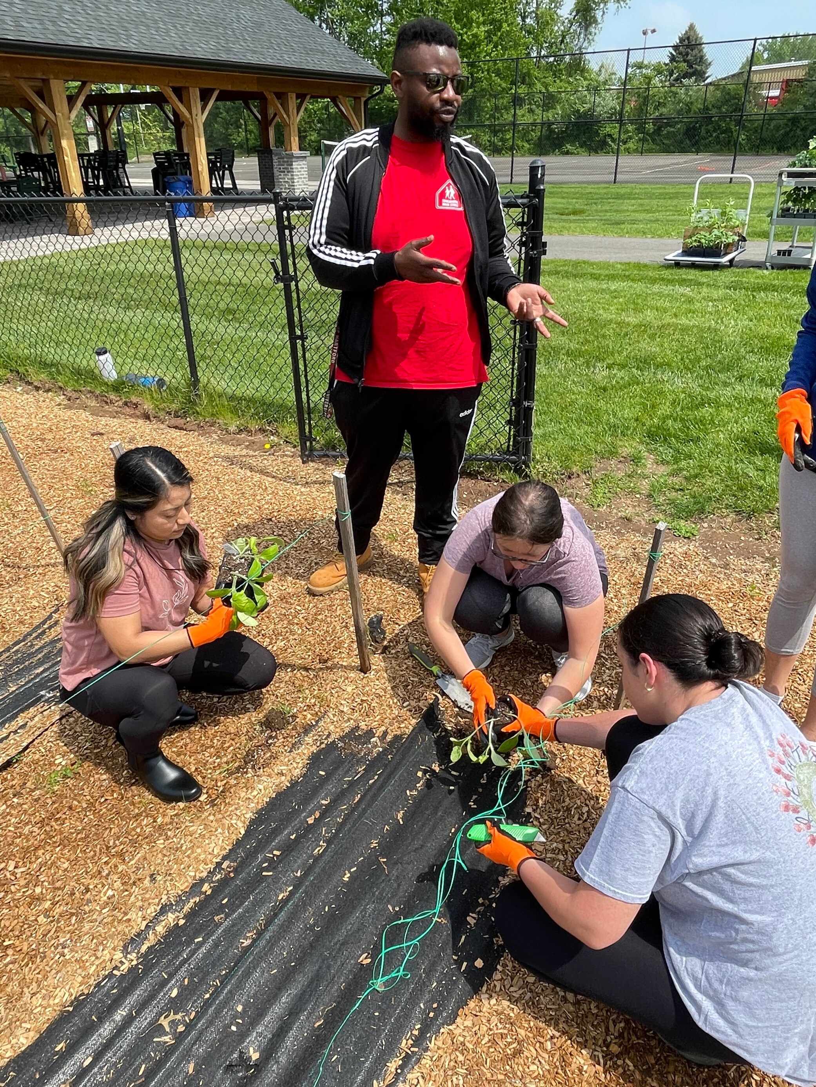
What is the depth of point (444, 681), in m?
2.54
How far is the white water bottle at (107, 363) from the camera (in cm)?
560.9
